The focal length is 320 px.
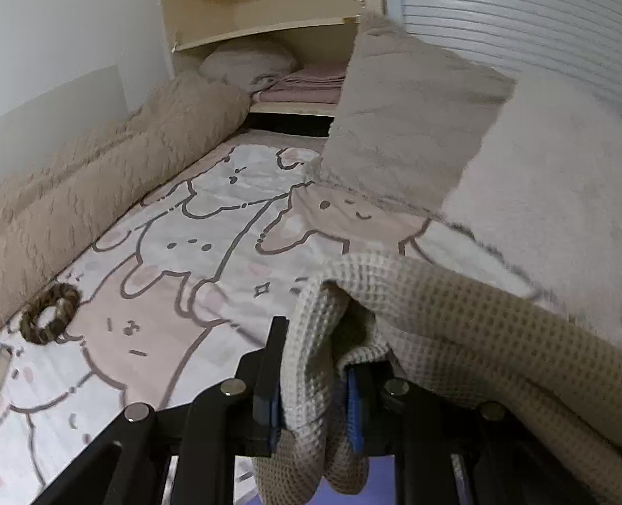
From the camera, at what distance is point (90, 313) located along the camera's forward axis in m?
0.478

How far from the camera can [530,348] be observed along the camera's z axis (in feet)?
0.197

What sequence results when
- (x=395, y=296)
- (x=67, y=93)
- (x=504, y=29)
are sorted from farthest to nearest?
(x=67, y=93)
(x=504, y=29)
(x=395, y=296)

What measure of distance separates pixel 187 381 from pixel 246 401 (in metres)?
0.363

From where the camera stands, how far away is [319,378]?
0.083 m

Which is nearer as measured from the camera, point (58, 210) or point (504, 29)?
point (504, 29)

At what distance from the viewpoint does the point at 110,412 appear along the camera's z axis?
339 millimetres

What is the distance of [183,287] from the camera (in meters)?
0.514

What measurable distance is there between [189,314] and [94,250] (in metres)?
0.361

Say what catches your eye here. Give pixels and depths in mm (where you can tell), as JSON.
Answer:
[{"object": "beige waffle-knit garment", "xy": [495, 337], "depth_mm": 65}, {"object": "hair tie", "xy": [50, 313]}, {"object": "bed", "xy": [191, 254], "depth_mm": 573}]

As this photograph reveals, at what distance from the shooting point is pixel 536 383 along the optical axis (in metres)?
0.061

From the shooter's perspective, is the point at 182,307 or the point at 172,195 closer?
the point at 182,307

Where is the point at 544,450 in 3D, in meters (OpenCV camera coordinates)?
(0.056, 0.048, 0.049)

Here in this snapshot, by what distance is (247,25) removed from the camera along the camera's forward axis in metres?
1.072

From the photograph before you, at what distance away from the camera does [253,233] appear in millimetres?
603

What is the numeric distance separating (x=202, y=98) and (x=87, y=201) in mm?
471

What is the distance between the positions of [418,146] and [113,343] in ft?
2.200

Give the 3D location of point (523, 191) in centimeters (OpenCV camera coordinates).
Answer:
(32.7, -9.2, 40.1)
